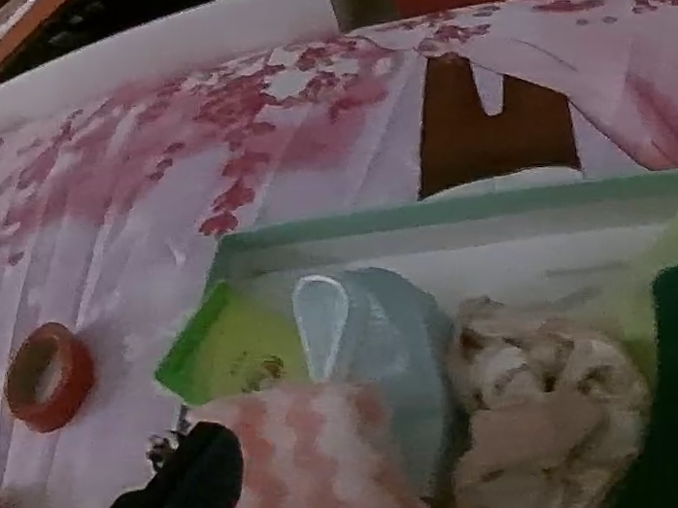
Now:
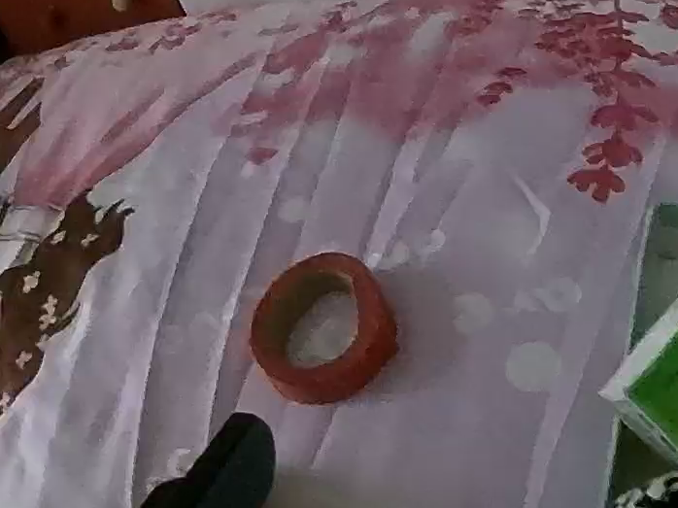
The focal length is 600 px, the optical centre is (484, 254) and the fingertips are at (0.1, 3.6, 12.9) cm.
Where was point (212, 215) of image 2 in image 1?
out of view
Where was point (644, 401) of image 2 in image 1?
[166, 385]
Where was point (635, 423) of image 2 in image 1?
[180, 401]
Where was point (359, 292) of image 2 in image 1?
[62, 348]
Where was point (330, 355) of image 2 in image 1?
[48, 396]
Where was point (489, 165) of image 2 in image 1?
[149, 231]
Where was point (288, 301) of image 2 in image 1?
[26, 364]
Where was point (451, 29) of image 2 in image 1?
[141, 119]
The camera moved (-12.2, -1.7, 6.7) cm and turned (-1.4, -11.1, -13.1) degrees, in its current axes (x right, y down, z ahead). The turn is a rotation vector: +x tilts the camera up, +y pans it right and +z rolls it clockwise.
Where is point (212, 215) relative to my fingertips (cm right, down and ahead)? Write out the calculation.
In image 1: out of view, so can't triangulate
Depth ≈ 26.9 cm
Right of the camera ≈ -13.2 cm
Down from the camera ≈ -1.9 cm
From the fingertips = (right, down, depth) - fingertips = (-13.2, -1.9, 26.9) - (0.1, 3.6, 12.9) = (-13.3, -5.5, 14.0) cm
Between the fingers? no
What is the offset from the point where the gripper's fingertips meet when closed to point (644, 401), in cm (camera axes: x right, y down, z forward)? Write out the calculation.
In image 1: (166, 385)
Lens distortion: too large to triangulate
Depth ≈ 14.2 cm
Right of the camera ≈ 4.0 cm
Down from the camera ≈ 3.6 cm
From the fingertips = (right, down, depth) - fingertips = (4.0, 3.6, 14.2) - (0.1, 3.6, 12.9) = (3.9, 0.0, 1.3) cm
Between the fingers? maybe
